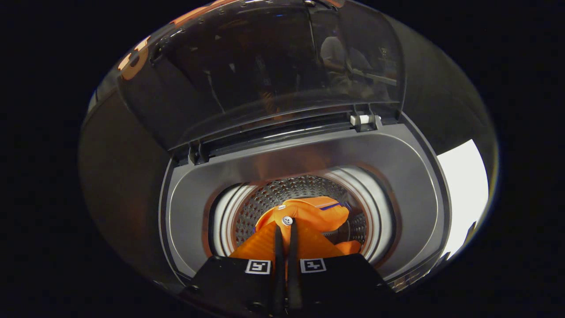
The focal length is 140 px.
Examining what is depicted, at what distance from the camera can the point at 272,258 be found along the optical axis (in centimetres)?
7.8

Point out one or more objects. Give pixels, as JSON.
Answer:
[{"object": "transparent lid", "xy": [265, 71]}, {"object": "orange garment", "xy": [306, 217]}, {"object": "top-loading washing machine", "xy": [397, 177]}, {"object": "perforated steel drum", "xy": [273, 196]}]

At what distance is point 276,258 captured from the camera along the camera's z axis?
7.8 centimetres

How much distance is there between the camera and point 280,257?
0.080 metres
